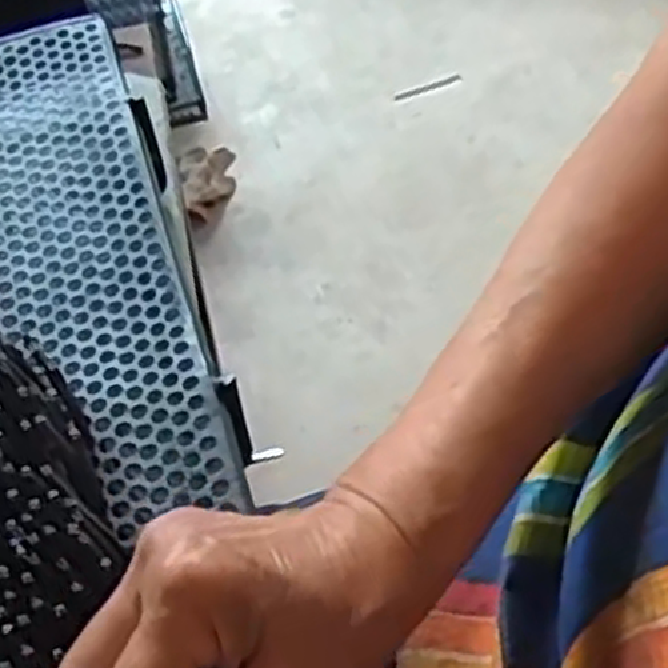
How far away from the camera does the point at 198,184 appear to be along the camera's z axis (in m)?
1.416

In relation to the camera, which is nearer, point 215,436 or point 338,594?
point 338,594

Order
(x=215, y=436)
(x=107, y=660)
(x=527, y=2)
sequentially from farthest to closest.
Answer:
(x=527, y=2) > (x=215, y=436) > (x=107, y=660)

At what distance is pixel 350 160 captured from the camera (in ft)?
4.914

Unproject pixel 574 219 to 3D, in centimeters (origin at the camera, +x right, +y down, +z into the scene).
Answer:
(8.4, -4.0, 37.5)

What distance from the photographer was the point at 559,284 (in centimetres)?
36.1

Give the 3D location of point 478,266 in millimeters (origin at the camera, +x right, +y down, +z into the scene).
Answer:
(182, -85, 1354)

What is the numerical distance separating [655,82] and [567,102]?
1192 millimetres

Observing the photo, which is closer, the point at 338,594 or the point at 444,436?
the point at 338,594

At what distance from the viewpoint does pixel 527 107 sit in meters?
1.518

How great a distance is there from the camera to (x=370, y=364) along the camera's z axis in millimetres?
1253

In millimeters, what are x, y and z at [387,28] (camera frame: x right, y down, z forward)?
(80, -459, 1641)

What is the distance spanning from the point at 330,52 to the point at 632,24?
44.7 cm

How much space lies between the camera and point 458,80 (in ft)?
5.126

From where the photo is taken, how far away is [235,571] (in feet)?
1.005

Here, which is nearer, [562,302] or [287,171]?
[562,302]

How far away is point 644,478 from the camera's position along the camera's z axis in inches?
14.47

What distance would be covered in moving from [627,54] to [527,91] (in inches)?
7.01

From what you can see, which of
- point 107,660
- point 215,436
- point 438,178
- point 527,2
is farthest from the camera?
point 527,2

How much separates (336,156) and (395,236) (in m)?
0.179

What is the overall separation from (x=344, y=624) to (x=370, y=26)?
144.6 centimetres

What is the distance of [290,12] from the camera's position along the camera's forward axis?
1.692 m

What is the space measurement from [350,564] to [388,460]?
0.149ft
